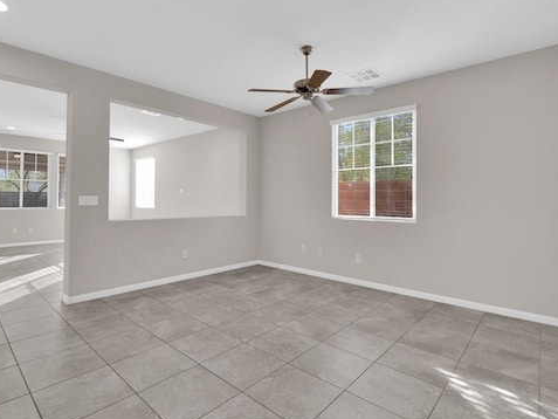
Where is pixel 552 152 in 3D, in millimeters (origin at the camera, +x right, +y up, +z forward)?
(2840, 601, 3333)

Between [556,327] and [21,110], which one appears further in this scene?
[21,110]

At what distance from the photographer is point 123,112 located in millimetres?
5893

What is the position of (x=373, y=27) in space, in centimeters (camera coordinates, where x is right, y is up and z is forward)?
(90, 175, 292)

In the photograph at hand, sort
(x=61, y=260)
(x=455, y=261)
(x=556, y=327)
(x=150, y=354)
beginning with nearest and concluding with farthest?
(x=150, y=354) < (x=556, y=327) < (x=455, y=261) < (x=61, y=260)

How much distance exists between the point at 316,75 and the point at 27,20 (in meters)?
2.74

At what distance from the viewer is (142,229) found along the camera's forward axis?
14.3 ft

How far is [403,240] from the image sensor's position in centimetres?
436

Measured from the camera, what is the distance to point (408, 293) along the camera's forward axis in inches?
170

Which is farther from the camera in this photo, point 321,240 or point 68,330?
point 321,240

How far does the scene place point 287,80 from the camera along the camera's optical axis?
4.19m

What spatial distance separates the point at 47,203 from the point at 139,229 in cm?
621

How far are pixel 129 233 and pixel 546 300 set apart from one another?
5.02 meters

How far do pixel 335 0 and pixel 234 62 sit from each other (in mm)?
1517

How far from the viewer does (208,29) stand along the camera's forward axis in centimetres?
291

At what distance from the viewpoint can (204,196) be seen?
7.66m

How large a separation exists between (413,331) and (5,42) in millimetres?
5170

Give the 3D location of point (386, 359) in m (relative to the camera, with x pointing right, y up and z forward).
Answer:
(0.86, -1.21, 2.59)

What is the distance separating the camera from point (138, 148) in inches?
391

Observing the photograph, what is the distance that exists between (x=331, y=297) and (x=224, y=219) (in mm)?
2443

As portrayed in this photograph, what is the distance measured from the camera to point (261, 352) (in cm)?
263

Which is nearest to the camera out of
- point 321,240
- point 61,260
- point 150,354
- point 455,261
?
point 150,354

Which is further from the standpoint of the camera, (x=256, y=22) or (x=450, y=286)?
(x=450, y=286)
